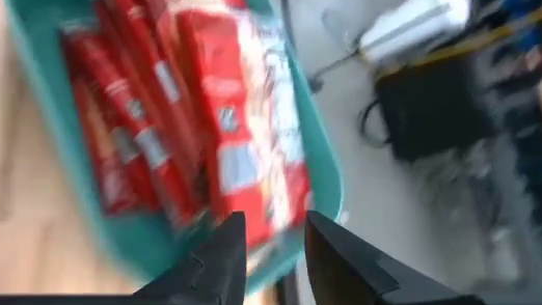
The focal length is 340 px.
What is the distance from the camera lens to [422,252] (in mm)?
2209

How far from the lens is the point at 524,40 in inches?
94.77

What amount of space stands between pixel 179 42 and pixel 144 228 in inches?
6.01

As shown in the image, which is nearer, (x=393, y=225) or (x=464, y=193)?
(x=393, y=225)

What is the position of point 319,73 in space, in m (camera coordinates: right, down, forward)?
(0.272, -0.453, 1.981)

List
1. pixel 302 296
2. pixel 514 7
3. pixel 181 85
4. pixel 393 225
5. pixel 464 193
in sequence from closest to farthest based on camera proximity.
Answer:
pixel 181 85
pixel 302 296
pixel 393 225
pixel 514 7
pixel 464 193

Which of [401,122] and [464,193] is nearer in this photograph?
[401,122]

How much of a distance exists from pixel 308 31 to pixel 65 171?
194.8cm

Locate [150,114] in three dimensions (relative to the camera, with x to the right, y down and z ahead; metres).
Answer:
(-0.090, -0.028, 0.246)

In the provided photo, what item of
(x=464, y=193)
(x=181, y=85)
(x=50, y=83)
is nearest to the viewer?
(x=181, y=85)

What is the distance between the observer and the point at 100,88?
0.248 m

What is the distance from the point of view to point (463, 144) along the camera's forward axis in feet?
6.764

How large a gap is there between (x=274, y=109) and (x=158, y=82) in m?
0.085

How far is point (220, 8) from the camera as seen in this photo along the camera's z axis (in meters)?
0.235

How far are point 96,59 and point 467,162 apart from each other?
2.893 m

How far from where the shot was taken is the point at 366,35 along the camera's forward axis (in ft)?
7.806

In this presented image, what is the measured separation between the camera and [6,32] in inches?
10.01

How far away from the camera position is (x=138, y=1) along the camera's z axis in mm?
233

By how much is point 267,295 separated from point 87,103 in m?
0.250

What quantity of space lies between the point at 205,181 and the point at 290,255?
0.078 m

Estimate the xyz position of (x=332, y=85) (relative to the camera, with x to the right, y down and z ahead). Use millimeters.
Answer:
(358, -392, 2033)

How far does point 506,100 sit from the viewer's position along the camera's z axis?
2.325 metres

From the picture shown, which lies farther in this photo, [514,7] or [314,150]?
[514,7]
